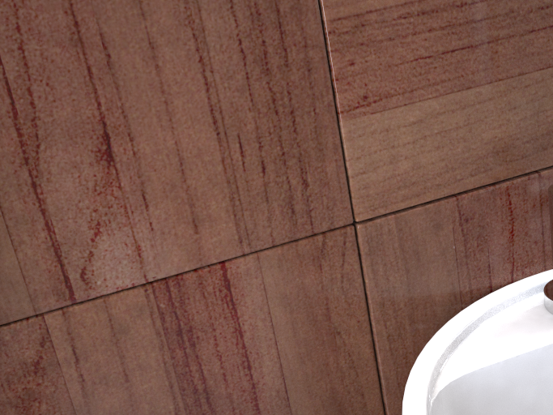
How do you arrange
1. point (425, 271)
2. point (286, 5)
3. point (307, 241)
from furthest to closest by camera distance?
point (425, 271)
point (307, 241)
point (286, 5)

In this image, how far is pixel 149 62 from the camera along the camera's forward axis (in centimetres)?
47

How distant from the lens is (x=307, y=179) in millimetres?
518

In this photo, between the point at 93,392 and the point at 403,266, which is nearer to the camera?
the point at 93,392

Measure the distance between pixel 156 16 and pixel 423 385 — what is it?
0.97 feet

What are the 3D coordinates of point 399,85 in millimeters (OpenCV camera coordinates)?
(88, -87, 522)

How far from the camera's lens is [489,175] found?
56 centimetres

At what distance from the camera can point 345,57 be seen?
19.9 inches

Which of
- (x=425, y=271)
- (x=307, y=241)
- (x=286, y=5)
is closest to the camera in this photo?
(x=286, y=5)

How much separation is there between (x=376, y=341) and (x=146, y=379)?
18 cm

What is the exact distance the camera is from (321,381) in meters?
0.56

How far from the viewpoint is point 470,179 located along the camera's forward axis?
1.83 feet

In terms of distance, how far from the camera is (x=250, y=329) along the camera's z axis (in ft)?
1.75

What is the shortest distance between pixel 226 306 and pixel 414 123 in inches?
7.6

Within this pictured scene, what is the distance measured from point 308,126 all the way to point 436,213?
0.13 m

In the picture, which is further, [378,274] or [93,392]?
[378,274]

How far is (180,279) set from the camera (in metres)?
0.51

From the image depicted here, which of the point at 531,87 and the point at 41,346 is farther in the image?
the point at 531,87

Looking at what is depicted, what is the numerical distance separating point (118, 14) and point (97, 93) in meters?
0.05

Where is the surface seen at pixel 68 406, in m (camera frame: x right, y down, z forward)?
(-0.15, 0.14, 0.51)

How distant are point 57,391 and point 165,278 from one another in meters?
0.11

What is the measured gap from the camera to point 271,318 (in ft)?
1.76

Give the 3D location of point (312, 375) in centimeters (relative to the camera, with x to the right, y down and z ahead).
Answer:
(3, 13, 56)
